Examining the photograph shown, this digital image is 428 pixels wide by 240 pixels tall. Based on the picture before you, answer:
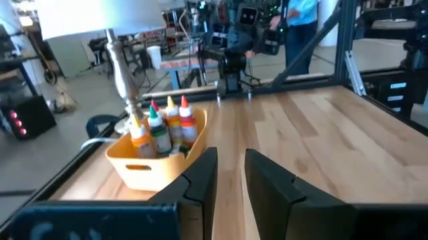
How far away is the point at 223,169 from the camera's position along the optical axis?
414mm

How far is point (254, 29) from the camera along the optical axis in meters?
0.562

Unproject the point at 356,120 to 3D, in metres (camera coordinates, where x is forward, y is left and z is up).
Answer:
(0.489, -0.320, 0.002)

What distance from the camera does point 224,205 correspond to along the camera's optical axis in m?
0.334

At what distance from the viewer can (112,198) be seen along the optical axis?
390 millimetres

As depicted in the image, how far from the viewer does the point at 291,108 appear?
59.4 cm

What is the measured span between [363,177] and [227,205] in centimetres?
21.7

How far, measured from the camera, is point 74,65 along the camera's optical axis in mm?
4125

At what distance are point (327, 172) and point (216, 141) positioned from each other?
23.7 cm

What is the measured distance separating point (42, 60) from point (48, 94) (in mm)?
579

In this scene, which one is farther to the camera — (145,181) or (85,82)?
(85,82)

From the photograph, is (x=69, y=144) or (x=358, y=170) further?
(x=69, y=144)

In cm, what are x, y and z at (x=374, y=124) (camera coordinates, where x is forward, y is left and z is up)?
(46.1, -34.1, -0.8)

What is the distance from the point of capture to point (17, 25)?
10.488 ft

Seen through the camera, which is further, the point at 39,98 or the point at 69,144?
the point at 39,98

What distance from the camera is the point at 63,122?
3.188 metres

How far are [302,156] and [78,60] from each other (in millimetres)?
4893
